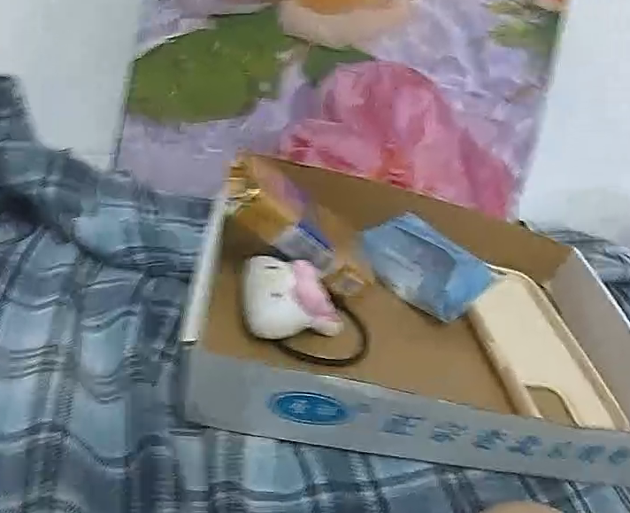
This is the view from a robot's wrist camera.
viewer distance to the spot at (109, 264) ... 26.7 centimeters.
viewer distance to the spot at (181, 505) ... 16.7 centimeters.
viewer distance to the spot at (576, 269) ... 34.8 centimeters.
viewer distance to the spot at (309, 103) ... 36.5 centimeters.
